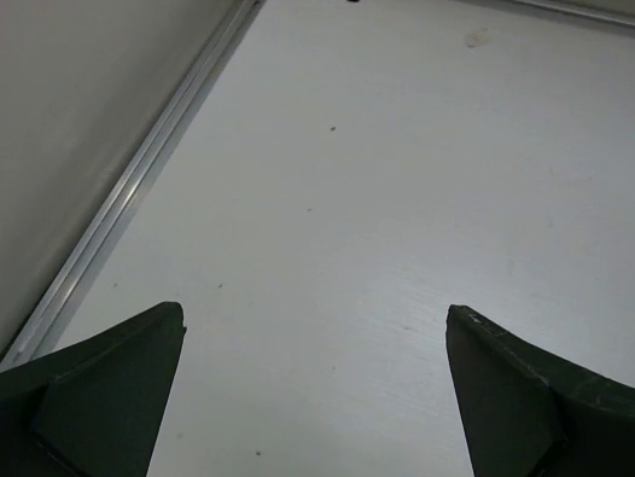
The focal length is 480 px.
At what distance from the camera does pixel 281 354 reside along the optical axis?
422 mm

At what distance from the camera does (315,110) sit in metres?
0.533

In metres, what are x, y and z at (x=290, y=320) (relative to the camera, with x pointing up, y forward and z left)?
(-0.076, 0.434, 0.025)

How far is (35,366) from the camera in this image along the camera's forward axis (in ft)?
0.303

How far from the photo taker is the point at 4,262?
474 millimetres

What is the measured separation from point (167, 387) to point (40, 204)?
43.2 centimetres

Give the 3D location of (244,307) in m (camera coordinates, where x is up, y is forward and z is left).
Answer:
(-0.065, 0.445, 0.068)

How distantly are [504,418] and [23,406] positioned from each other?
8.9cm

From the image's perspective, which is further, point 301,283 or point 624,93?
point 624,93

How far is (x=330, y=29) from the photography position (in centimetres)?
58.2

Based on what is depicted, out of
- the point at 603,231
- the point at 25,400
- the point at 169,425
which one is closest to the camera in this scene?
the point at 25,400

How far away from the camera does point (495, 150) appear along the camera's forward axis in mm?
485

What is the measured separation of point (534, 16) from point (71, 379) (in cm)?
62.5

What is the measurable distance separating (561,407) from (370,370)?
13.60 inches

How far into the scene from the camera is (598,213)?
443mm

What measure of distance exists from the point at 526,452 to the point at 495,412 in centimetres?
1.7

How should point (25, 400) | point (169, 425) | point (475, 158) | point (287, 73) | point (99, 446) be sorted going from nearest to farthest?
point (25, 400) → point (99, 446) → point (169, 425) → point (475, 158) → point (287, 73)

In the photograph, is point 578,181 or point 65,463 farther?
point 578,181

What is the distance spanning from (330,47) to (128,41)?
0.736 feet

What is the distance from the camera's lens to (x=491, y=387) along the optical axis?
0.343 feet

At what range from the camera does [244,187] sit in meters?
0.500

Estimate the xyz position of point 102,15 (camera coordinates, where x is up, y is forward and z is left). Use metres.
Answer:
(0.221, 0.482, 0.213)

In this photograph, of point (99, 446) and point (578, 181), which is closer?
point (99, 446)
